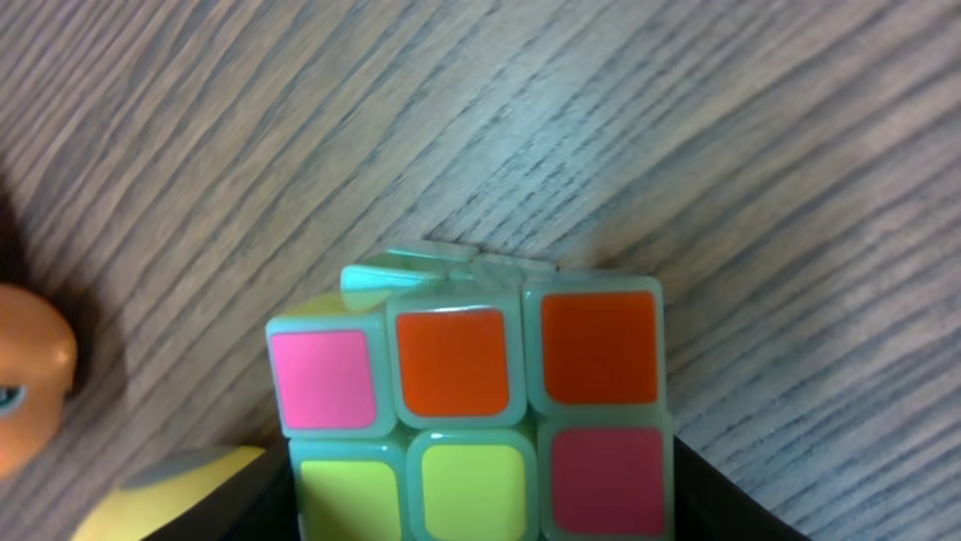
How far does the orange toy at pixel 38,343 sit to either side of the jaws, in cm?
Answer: Close to 12 cm left.
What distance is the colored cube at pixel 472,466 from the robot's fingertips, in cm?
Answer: roughly 3 cm
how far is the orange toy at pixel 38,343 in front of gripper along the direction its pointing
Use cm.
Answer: I'd say 4 cm.
